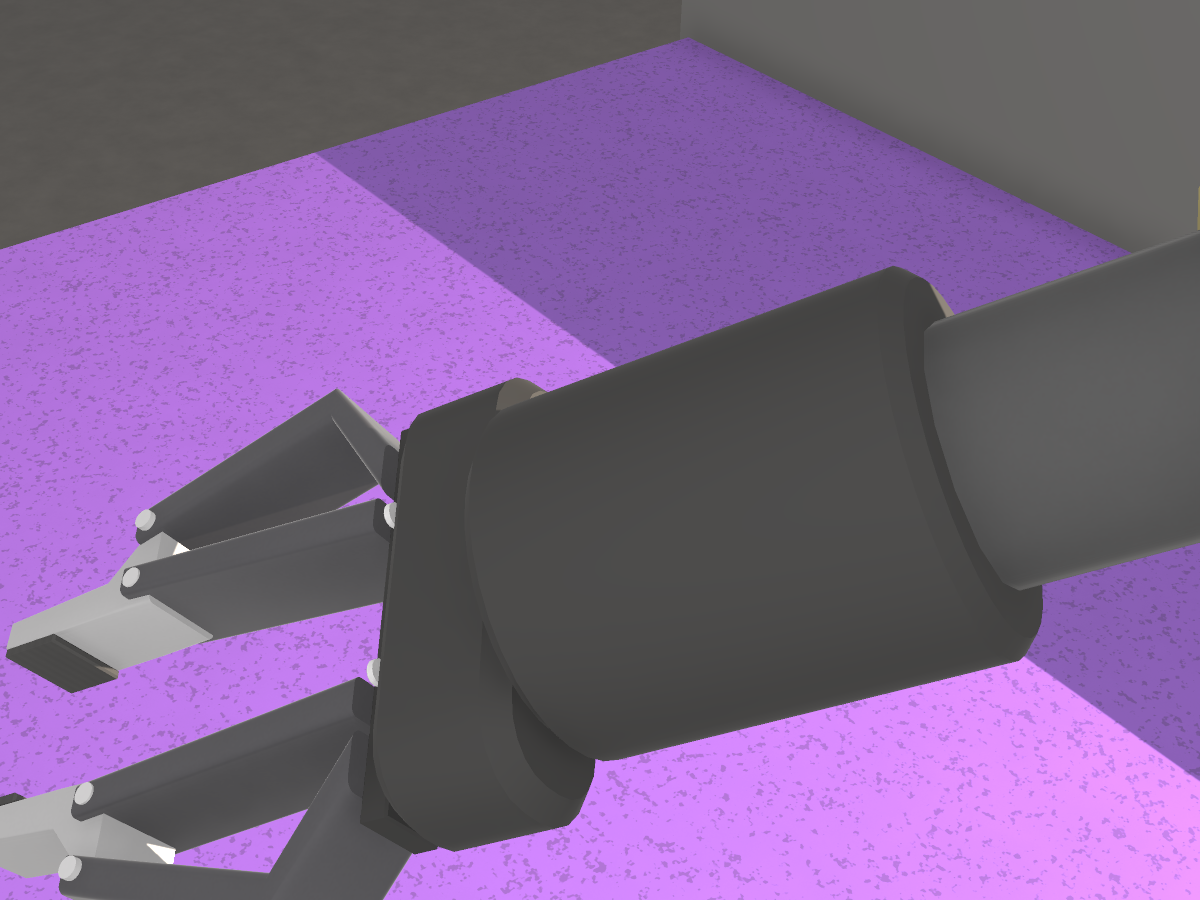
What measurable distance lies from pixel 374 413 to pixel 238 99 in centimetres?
240.4

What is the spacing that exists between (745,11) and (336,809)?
123.6cm

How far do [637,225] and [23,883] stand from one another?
0.673 m

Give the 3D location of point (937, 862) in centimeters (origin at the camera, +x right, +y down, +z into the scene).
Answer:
(15.5, 18.9, 72.6)

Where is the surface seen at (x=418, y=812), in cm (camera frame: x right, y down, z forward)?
(-3.1, 6.1, 26.8)

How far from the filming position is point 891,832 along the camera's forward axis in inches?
29.10

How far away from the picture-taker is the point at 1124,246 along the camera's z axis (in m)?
1.182

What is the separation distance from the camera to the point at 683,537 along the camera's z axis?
0.244 metres

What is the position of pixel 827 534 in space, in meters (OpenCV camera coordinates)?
(0.034, 0.013, 0.234)

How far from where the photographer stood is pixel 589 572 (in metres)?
0.251

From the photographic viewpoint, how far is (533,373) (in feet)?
3.394

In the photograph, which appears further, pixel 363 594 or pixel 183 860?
pixel 183 860

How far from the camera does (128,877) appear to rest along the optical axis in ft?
0.956

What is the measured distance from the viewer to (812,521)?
23.5 cm

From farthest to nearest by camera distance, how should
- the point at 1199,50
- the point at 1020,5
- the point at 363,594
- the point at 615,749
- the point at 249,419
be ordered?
1. the point at 1020,5
2. the point at 1199,50
3. the point at 249,419
4. the point at 363,594
5. the point at 615,749

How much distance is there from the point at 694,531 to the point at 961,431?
0.141 feet

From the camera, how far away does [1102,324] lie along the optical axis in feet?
0.756

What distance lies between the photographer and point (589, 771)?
0.279 m

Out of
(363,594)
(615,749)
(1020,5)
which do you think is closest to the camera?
(615,749)

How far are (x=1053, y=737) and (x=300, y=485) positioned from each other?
0.548m

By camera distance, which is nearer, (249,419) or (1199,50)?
(249,419)

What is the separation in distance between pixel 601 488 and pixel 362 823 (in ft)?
0.247
